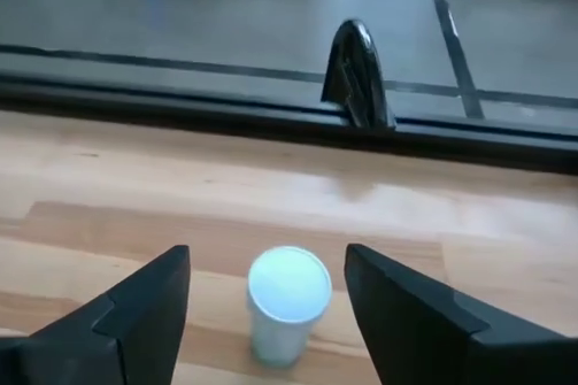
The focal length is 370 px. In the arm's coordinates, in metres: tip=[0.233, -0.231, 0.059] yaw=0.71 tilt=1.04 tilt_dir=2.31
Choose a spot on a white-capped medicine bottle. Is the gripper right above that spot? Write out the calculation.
White-capped medicine bottle: pixel (287, 305)
Going straight down, the gripper lands at: (272, 273)
Gap right in the image ≈ 0.004 m
Gap up in the image ≈ -0.011 m
Image right, in the arm's axes = (cos(yaw), sin(yaw)) = (cos(0.71), sin(0.71)) = (0.758, 0.652)
Image up, in the arm's axes = (-sin(yaw), cos(yaw)) = (-0.652, 0.758)
Move = gap right × image right + gap up × image up = 0.004 × (0.758, 0.652) + (-0.011) × (-0.652, 0.758) = (0.010, -0.006) m
Goal = tip + move = (0.233, -0.231) + (0.010, -0.006) = (0.243, -0.237) m
Distance to move = √(0.010² + (-0.006)²) = 0.012 m
Lined up (within 0.02 m)? 0.012 < 0.02, so yes
